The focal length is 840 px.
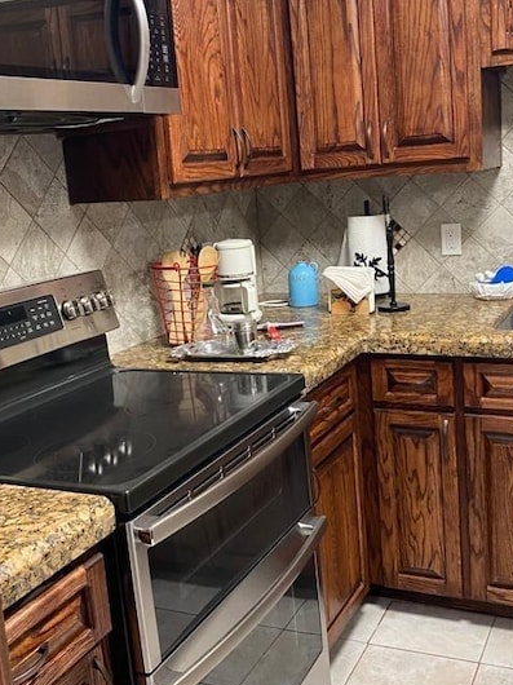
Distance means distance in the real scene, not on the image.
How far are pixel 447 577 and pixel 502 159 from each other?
1.38m

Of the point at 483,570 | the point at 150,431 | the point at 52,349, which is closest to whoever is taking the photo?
the point at 150,431

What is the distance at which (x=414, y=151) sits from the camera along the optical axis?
104 inches

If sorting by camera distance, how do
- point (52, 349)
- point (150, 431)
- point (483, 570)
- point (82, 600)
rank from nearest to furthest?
point (82, 600)
point (150, 431)
point (52, 349)
point (483, 570)

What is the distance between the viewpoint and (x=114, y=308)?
2351 mm

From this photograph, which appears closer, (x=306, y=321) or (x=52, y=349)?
(x=52, y=349)

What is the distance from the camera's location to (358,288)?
2.66m

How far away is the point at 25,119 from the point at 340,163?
4.15ft

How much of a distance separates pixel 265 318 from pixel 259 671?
50.1 inches

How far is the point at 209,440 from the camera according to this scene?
1.61 m

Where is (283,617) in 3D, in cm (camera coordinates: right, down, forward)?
(6, 62, 191)

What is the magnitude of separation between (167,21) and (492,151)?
4.06 ft

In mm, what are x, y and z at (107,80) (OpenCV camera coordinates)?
(-312, -550, 1764)

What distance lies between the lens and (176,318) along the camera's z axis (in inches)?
97.5

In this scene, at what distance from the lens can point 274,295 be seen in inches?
128

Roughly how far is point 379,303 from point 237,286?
598 millimetres

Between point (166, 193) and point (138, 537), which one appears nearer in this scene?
point (138, 537)

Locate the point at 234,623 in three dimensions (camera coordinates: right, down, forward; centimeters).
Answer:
(-4, 55, 166)

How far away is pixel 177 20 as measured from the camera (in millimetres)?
2185

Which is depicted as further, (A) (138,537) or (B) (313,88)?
(B) (313,88)

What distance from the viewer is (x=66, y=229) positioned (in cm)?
224

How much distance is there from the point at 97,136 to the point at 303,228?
1.13m

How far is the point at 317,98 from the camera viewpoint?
274 cm
